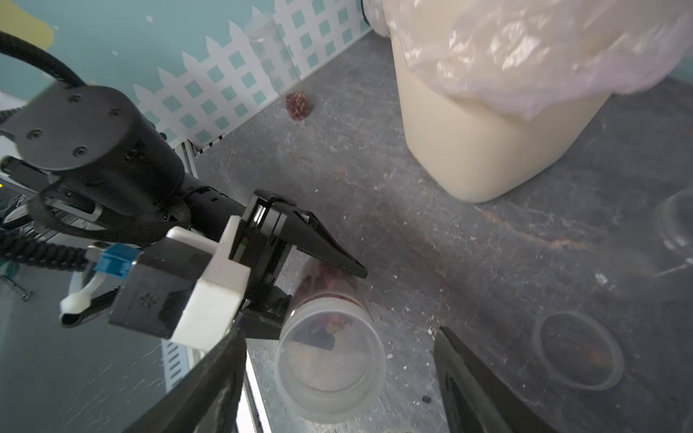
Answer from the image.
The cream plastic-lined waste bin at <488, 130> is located 22.1 centimeters from the end effector's fingertips.
